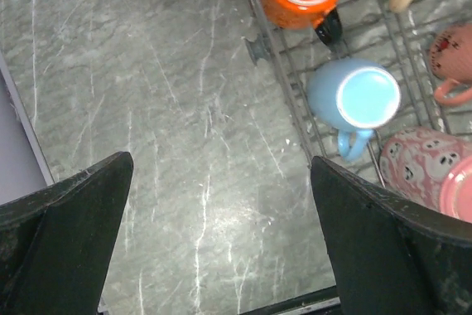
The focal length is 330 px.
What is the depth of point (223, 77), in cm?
41.1
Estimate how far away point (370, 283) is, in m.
0.093
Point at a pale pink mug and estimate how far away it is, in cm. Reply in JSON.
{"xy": [437, 169], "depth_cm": 30.5}
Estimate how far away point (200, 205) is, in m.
0.431
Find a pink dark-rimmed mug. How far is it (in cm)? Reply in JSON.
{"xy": [459, 50], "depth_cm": 34.7}
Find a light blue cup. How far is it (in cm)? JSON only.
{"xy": [353, 93], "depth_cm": 30.1}
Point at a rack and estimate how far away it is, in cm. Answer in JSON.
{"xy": [395, 41], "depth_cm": 39.8}
